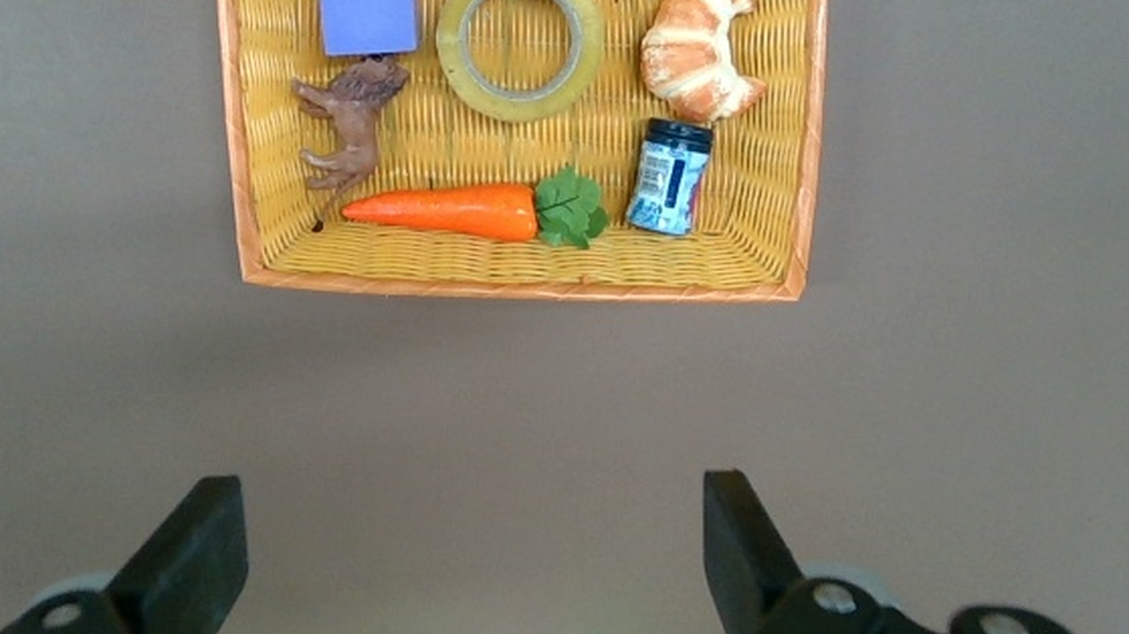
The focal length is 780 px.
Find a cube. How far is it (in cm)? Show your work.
Position in the image: (370, 5)
Edge pixels: (319, 6), (416, 2)
Span in the image = sqrt((416 - 319)^2 + (6 - 2)^2) = 97 px
Physical span: about 6.2 cm
Distance = focal length * physical span / span in the image = 780 * 6.2 / 97 = 49.9 cm
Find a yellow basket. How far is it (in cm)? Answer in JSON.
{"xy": [794, 79], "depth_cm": 52.5}
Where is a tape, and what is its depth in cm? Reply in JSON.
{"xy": [520, 39], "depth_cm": 56.6}
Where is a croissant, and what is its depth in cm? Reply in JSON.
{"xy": [701, 51], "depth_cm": 52.5}
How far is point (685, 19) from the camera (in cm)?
52.5
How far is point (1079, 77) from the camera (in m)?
0.583
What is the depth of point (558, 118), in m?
0.576
